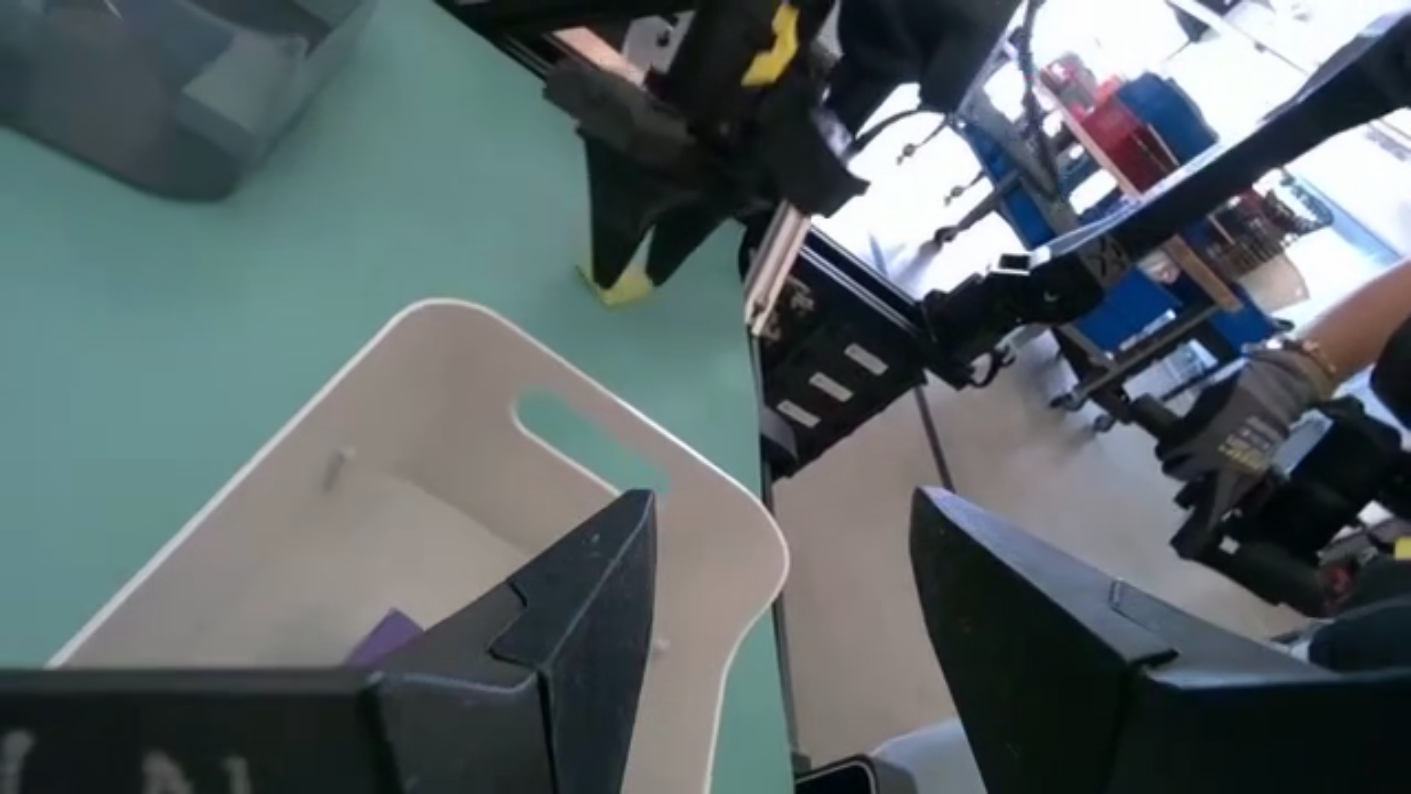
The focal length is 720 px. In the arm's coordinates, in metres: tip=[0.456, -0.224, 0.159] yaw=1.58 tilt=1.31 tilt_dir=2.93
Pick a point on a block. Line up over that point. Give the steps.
Block: pixel (625, 281)
Where the gripper would land: below the picture
Offset right in the picture ≈ 0.028 m
Offset up in the picture ≈ 0.278 m
Picture right, in the arm's axes = (cos(yaw), sin(yaw)) = (cos(1.58), sin(1.58)) = (-0.009, 1.000)
Picture up, in the arm's axes = (-sin(yaw), cos(yaw)) = (-1.000, -0.009)
Move = offset right * picture right + offset up * picture up = 0.028 * (-0.009, 1.000) + 0.278 * (-1.000, -0.009) = (-0.278, 0.025) m
Target = tip + move = (0.456, -0.224) + (-0.278, 0.025) = (0.178, -0.199) m
Length of the move = sqrt((-0.278)^2 + 0.025^2) = 0.279 m
Lined up before the move (within 0.02 m)? 0.279 >= 0.02, so no
